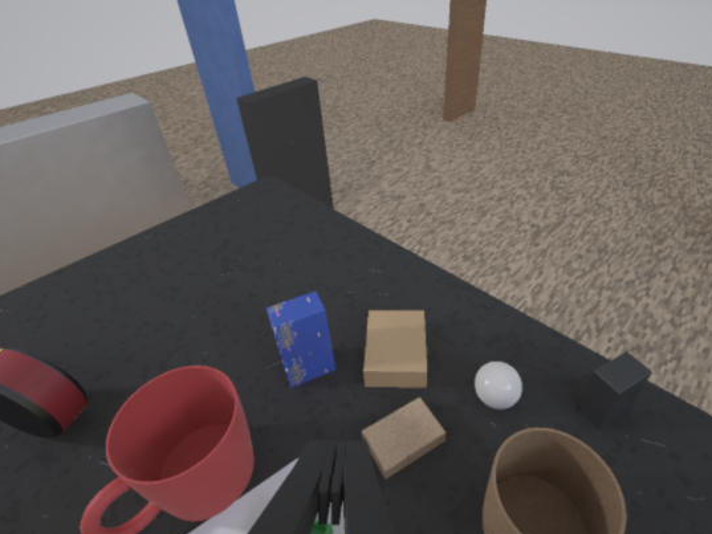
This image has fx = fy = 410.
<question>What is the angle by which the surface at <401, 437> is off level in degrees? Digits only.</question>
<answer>0</answer>
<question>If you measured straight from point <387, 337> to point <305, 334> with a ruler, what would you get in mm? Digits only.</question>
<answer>85</answer>
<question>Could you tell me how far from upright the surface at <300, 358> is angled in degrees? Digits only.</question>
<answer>0</answer>
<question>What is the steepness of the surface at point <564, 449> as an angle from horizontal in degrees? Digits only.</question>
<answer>90</answer>
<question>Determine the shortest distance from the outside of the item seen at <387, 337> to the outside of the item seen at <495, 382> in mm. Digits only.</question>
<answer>43</answer>
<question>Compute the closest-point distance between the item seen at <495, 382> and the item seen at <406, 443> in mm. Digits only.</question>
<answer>44</answer>
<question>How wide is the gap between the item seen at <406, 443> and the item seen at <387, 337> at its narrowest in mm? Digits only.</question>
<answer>18</answer>
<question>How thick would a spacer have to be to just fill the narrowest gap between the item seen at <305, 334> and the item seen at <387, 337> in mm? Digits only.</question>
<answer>30</answer>
